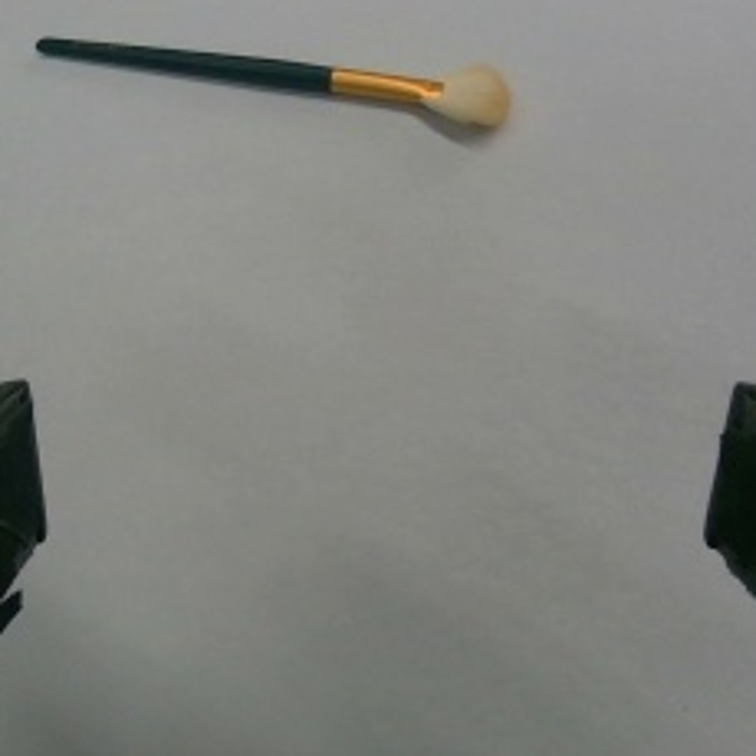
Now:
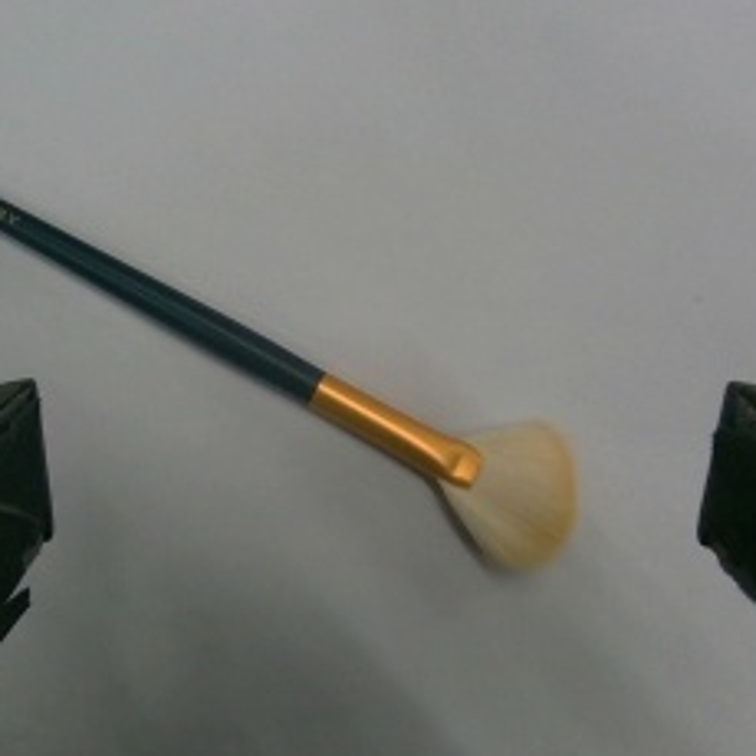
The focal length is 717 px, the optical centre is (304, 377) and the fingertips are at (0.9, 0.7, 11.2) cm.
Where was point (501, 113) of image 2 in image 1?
out of view
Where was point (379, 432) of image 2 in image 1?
[377, 87]
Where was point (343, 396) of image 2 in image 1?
[351, 75]
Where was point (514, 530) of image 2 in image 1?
[472, 100]
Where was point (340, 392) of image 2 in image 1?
[348, 74]
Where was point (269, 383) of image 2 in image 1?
[304, 87]
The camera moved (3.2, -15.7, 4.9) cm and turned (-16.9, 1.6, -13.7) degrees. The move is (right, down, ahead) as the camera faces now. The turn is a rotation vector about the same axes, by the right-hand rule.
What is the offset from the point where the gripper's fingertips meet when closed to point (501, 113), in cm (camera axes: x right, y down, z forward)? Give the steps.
In image 1: out of view, so can't triangulate
Estimated depth: about 15.8 cm
Right of the camera = (x - centre x) * depth / focal length = (501 - 304) * 15.8 / 717 = 4.3 cm
Down from the camera = (y - centre y) * depth / focal length = (113 - 377) * 15.8 / 717 = -5.8 cm
From the fingertips = (right, down, depth) - fingertips = (4.3, -5.8, 15.8) - (0.9, 0.7, 11.2) = (3.4, -6.5, 4.6) cm
Between the fingers? no
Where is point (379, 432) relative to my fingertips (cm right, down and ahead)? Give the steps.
In image 1: (377, 87)
Lens distortion: small
Corrected for the turn = (377, 87) rotated by (16.9, -1.6, 13.7) degrees = (475, -167)
Disparity in y = -167 - 432 = -599 px
Pixels from centre = -167 - 377 = -544 px
Depth = (focal length * move down - pixels from centre * move ahead) / disparity = (717 * (-15.7) - (-544) * 4.9) / (-599) = (-11256.9 - (-2665.6)) / (-599) = -8591.3 / (-599) = 14.3 cm
Right of the camera = (x - centre x) * depth / focal length = (379 - 304) * 14.3 / 717 = 1.5 cm
Down from the camera = (y - centre y) * depth / focal length = (432 - 377) * 14.3 / 717 = 1.1 cm
From the fingertips = (right, down, depth) - fingertips = (1.5, 1.1, 14.3) - (0.9, 0.7, 11.2) = (0.6, 0.4, 3.1) cm
Between the fingers? no
